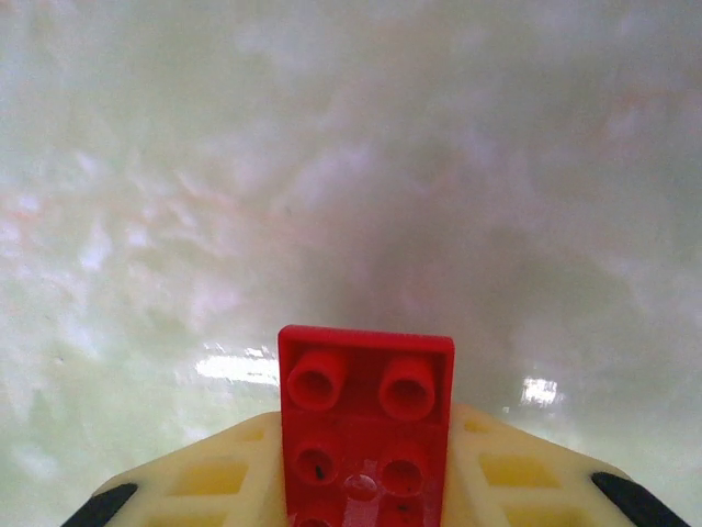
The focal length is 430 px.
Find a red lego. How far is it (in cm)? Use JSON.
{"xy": [366, 395], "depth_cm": 7.9}
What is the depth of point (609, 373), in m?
0.106
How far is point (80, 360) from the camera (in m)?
0.131
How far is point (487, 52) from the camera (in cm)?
9.7
